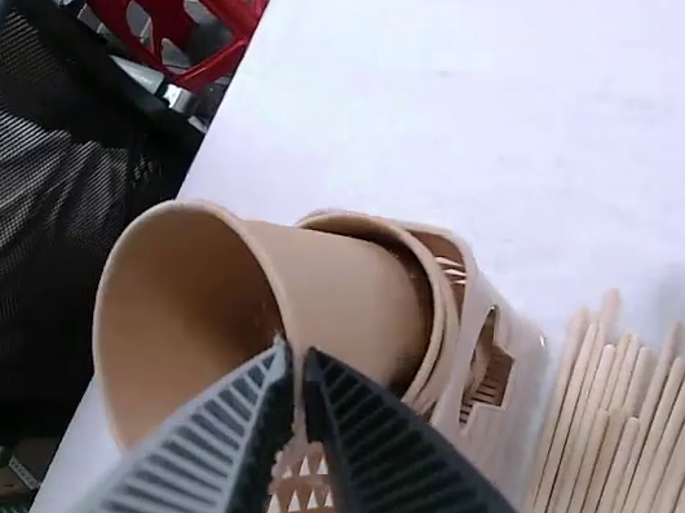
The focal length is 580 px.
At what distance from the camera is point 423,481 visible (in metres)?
0.093

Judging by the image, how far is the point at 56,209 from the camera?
1.949ft

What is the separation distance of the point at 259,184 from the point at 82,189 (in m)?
0.279

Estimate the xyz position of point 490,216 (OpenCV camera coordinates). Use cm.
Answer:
(8.8, -2.4, 35.0)

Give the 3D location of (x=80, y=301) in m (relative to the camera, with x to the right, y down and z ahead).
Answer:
(-0.294, 0.051, 0.650)

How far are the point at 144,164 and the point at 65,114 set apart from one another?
0.113 metres

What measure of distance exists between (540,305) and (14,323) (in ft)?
1.727

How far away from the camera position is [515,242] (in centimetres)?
34.0

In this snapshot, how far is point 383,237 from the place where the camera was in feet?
0.654

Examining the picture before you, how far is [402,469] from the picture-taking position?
95 millimetres

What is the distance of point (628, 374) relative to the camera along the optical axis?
294 mm

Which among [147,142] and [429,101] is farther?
[147,142]

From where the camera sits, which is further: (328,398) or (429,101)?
(429,101)

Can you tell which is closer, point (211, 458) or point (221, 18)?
point (211, 458)

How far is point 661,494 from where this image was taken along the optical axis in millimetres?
273

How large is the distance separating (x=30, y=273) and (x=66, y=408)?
8.61 inches

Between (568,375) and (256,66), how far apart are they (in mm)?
337

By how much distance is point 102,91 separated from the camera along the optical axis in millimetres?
607

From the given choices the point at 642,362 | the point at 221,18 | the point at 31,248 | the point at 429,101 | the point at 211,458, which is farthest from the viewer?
the point at 221,18

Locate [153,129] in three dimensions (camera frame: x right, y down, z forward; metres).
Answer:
(-0.227, -0.152, 0.697)

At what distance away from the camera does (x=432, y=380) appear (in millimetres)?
179

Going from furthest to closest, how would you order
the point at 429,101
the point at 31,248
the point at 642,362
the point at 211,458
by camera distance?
1. the point at 31,248
2. the point at 429,101
3. the point at 642,362
4. the point at 211,458

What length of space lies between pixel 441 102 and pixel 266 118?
14.4cm
